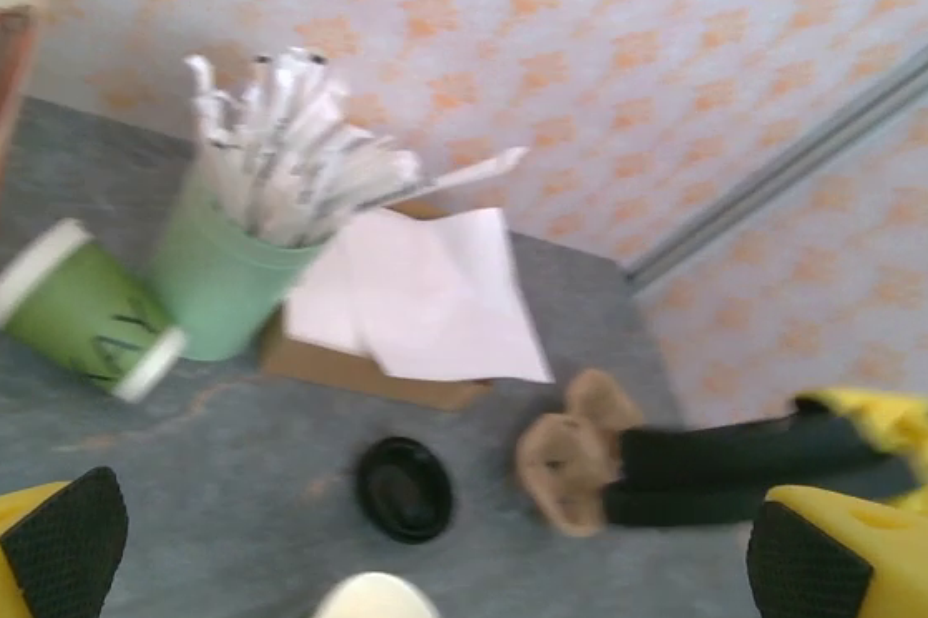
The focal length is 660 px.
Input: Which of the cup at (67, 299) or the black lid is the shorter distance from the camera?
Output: the cup
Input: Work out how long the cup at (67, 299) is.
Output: around 5 inches
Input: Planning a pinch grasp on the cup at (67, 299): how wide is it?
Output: around 3 inches
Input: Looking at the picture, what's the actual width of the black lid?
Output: around 3 inches
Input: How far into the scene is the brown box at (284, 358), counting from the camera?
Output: around 21 inches
